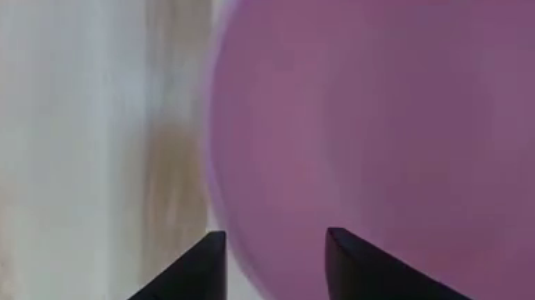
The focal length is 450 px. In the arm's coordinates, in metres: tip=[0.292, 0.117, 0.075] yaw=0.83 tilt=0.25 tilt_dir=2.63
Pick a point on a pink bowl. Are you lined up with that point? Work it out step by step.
Pink bowl: at (439, 103)
Where the gripper would land: (268, 194)
Error right in the picture ≈ 0.068 m
Error up in the picture ≈ 0.038 m
Picture right, in the arm's axes = (cos(yaw), sin(yaw)) = (cos(0.83), sin(0.83)) = (0.675, 0.738)
Picture up, in the arm's axes = (-sin(yaw), cos(yaw)) = (-0.738, 0.675)
Move = error right × picture right + error up × picture up = 0.068 × (0.675, 0.738) + 0.038 × (-0.738, 0.675) = (0.018, 0.076) m
Target = tip + move = (0.292, 0.117) + (0.018, 0.076) = (0.310, 0.193) m
Length of the move = √(0.018² + 0.076²) = 0.078 m
Lined up (within 0.02 m)? 0.078 ≥ 0.02, so no
